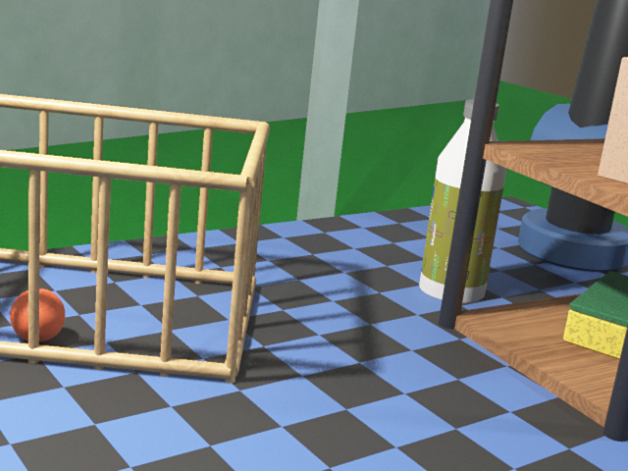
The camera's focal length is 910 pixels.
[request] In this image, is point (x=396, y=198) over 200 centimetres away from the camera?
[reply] Yes.
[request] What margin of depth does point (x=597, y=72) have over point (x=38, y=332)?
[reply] By about 29.7 centimetres.
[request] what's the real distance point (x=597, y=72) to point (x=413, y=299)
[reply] Estimated: 32.0 centimetres.
